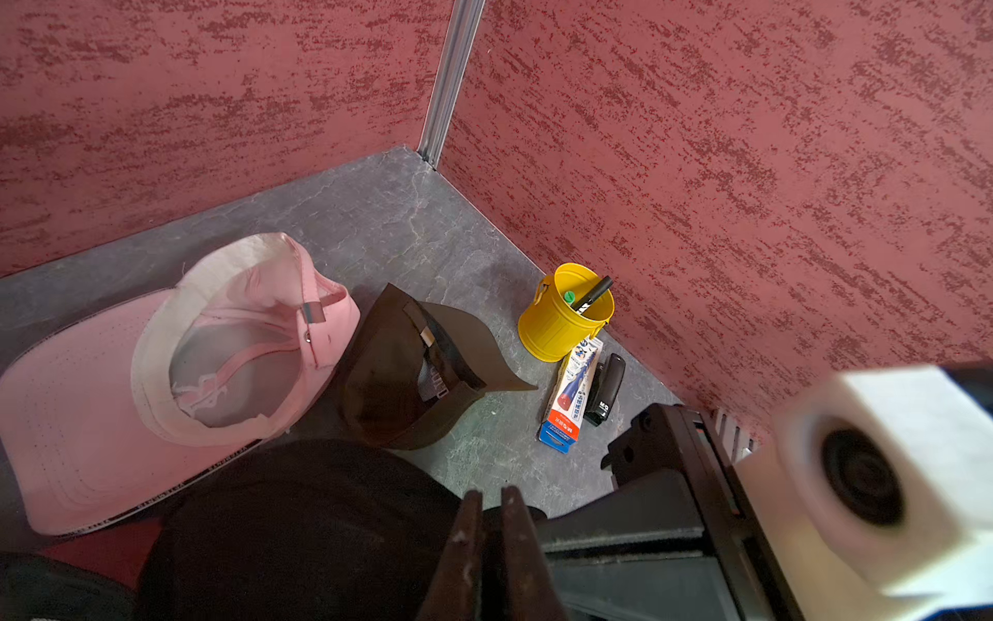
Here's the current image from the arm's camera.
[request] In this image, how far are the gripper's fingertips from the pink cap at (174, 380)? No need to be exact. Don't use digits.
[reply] Thirty-nine centimetres.
